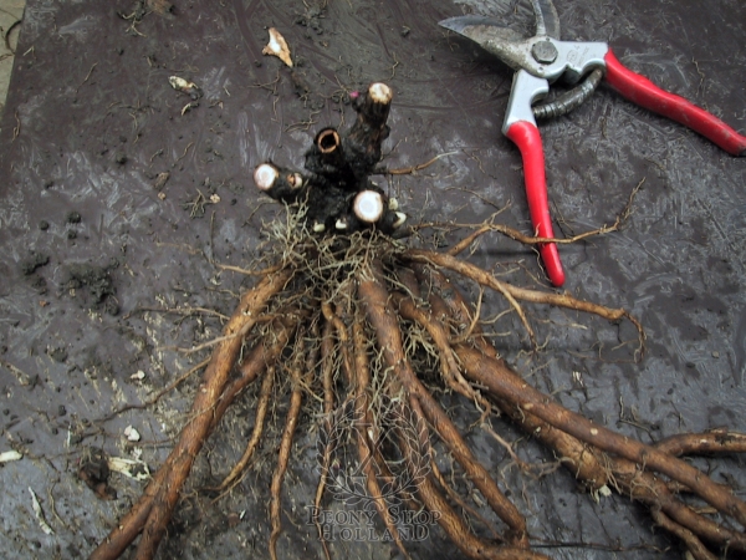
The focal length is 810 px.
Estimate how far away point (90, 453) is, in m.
0.531
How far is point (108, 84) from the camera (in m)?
0.616
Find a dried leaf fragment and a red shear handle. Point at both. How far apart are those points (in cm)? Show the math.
Dried leaf fragment: at (40, 514), depth ≈ 52.7 cm
Red shear handle: at (537, 193), depth ≈ 57.5 cm
Gap in the image plane ≈ 39.4 cm
Depth gap = 57.5 - 52.7 = 4.8 cm
Total distance = √(gap in the image plane² + depth gap²) = √(39.4² + 4.8²) = 39.7 cm
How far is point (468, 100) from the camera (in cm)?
62.5
